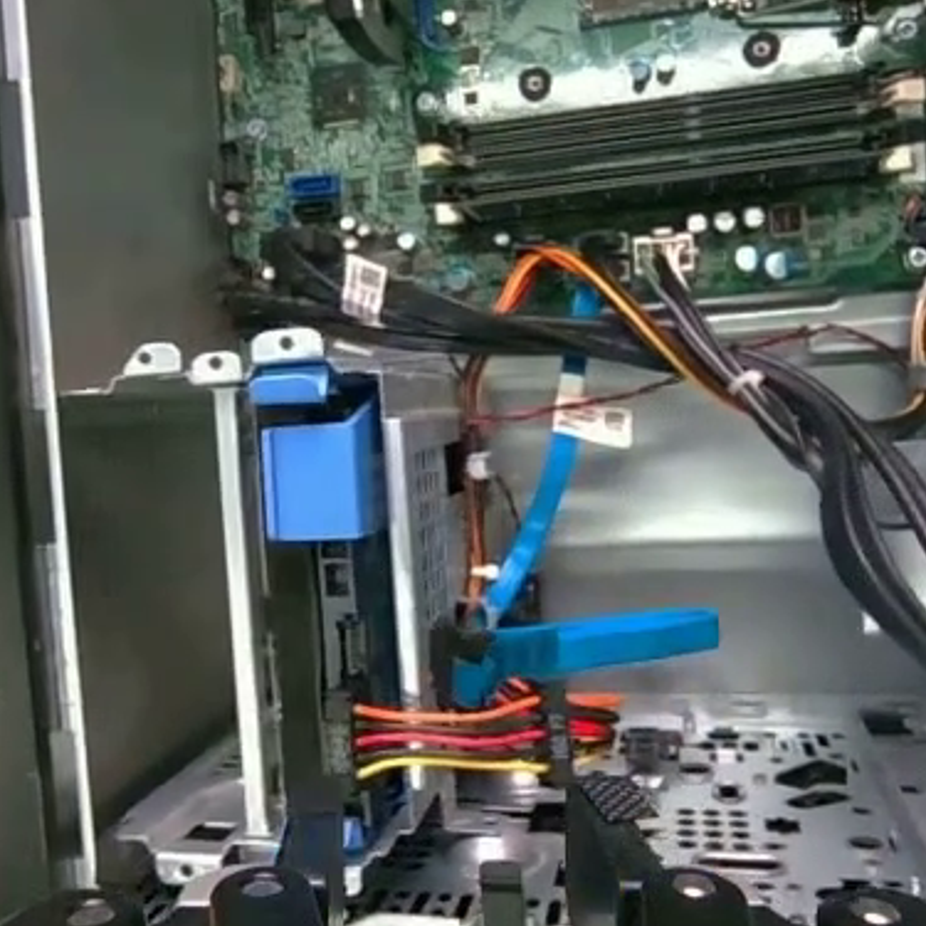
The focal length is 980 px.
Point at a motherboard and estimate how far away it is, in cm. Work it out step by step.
Pixel: (630, 48)
Opposite edges: (221, 70), (924, 70)
Span in the image = 924 - 221 = 703 px
True span ~ 24.1 cm
Depth = focal length * true span / span in the image = 980 * 24.1 / 703 = 33.6 cm
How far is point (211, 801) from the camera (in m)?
0.27
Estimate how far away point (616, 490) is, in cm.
35.9
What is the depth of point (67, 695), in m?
0.23
